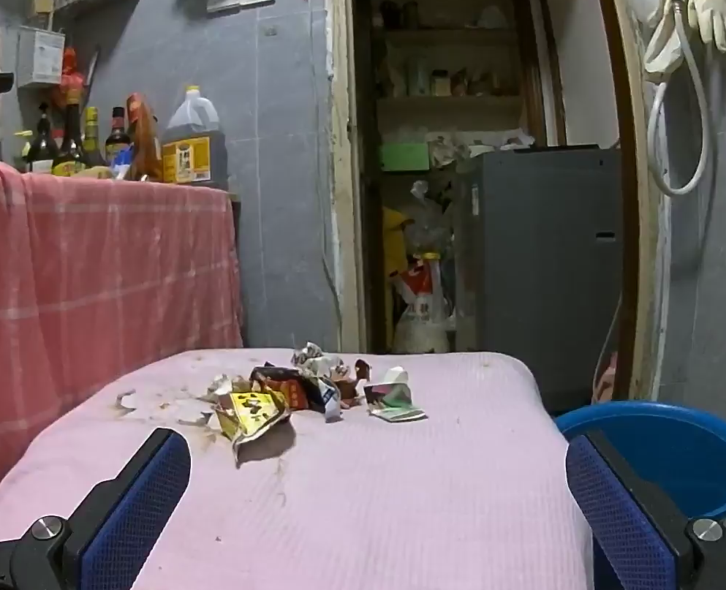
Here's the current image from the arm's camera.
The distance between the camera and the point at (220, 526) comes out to 0.218 m.
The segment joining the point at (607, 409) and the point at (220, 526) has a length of 0.503 m.
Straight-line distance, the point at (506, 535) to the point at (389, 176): 1.865 m.
